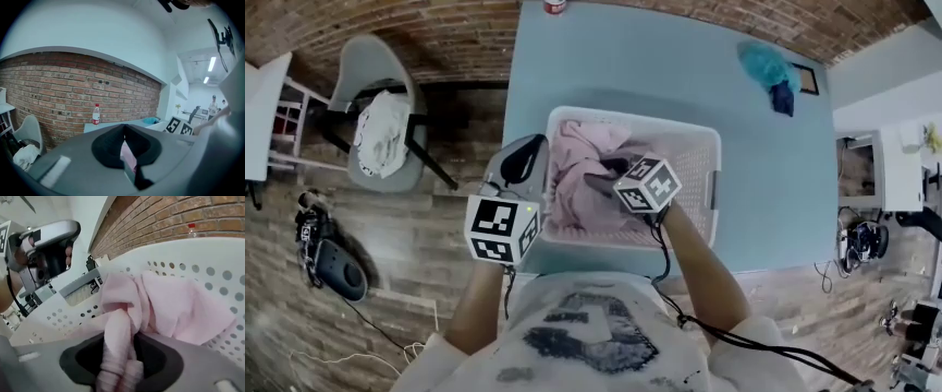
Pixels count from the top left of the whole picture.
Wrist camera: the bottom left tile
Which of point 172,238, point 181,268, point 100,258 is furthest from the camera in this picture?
point 100,258

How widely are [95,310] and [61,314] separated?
0.220ft

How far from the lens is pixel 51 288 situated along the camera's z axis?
3.280 m

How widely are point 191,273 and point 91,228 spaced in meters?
1.703

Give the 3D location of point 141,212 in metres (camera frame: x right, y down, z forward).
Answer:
(0.148, -0.621, 0.482)

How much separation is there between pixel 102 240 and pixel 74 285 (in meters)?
1.743

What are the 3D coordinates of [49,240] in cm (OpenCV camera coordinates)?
(-11.3, -8.2, 9.0)

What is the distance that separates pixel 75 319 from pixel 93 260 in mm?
3325

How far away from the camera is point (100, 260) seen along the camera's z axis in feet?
5.829

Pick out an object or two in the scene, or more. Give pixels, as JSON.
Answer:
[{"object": "pink laundry", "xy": [173, 308]}]

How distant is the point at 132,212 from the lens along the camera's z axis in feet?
1.763

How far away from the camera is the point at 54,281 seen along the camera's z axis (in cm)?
328.7

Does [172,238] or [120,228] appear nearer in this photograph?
[172,238]

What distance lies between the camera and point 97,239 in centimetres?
172.9

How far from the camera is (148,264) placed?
0.141m

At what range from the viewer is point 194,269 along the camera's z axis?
7.0 cm

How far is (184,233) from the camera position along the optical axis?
1.158 ft

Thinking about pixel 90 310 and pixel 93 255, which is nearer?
pixel 90 310
